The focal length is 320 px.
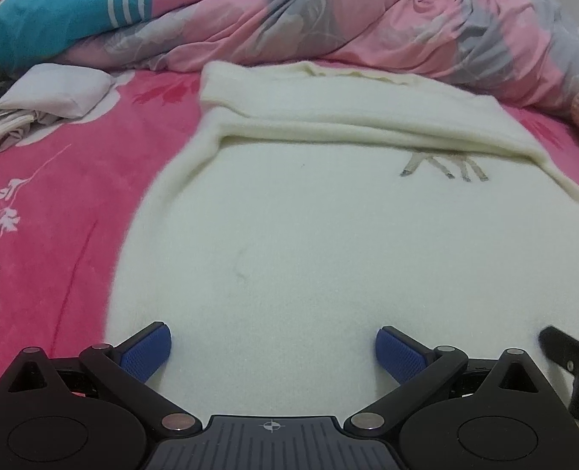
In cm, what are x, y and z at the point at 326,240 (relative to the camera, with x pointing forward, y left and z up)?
(18.8, -2.1, -0.3)

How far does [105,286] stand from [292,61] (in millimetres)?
458

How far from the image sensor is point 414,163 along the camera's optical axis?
25.7 centimetres

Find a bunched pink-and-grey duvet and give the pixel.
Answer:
(357,19)

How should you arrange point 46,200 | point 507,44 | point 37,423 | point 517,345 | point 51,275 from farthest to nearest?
point 507,44
point 46,200
point 51,275
point 517,345
point 37,423

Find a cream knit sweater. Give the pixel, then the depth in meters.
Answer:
[314, 229], 0.194 meters

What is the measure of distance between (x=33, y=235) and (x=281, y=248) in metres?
0.19

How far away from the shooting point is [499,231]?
0.20 meters

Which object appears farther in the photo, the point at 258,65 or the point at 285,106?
the point at 258,65

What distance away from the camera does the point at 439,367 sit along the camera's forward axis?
81mm

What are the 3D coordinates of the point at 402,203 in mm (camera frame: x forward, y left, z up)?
(216, -79, 23)

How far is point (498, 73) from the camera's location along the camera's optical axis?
0.42 meters

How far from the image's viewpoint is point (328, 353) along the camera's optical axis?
0.14 m

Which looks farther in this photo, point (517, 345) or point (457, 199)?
point (457, 199)

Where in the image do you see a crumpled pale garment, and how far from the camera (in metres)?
(42,105), 0.315 metres

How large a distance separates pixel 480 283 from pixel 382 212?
0.264ft

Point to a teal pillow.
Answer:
[58, 16]

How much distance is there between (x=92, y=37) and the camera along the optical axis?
40.4cm

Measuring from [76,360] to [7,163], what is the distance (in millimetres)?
362

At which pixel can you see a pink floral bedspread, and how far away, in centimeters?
(37, 229), 19.0 centimeters

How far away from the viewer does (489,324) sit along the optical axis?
0.489 ft

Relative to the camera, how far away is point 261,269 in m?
0.17
